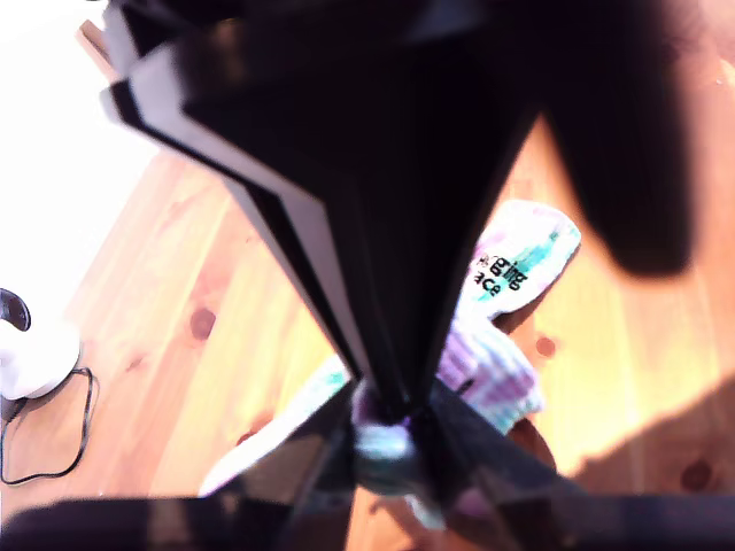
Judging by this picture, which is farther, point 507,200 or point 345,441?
point 507,200

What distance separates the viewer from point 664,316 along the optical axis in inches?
12.00

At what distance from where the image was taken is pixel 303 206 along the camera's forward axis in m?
0.071

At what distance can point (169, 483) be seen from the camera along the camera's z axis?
383 millimetres

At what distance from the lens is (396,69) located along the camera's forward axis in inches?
2.97

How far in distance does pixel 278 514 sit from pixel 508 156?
0.063m

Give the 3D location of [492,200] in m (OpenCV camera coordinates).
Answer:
(0.019, -0.014, 0.087)

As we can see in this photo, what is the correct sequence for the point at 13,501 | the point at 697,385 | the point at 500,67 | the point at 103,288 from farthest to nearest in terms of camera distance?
the point at 103,288 > the point at 13,501 > the point at 697,385 > the point at 500,67

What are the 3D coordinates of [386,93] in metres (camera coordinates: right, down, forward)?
(0.001, -0.028, 0.076)

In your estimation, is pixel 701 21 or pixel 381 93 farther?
pixel 701 21

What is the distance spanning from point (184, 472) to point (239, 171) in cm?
37.3

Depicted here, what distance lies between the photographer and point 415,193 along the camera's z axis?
87 mm

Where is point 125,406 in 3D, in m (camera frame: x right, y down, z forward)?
(-0.219, 0.105, 0.451)

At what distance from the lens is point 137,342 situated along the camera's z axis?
496 millimetres

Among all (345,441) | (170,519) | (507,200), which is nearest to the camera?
(170,519)

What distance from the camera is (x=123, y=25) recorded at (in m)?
0.078

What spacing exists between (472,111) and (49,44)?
2.391 feet

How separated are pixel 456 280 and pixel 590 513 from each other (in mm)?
48

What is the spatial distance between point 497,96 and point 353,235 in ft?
0.106

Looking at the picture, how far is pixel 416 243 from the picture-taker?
92 mm

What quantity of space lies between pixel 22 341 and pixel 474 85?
52.4cm

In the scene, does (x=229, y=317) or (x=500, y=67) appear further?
(x=229, y=317)

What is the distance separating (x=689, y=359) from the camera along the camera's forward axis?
0.937 feet
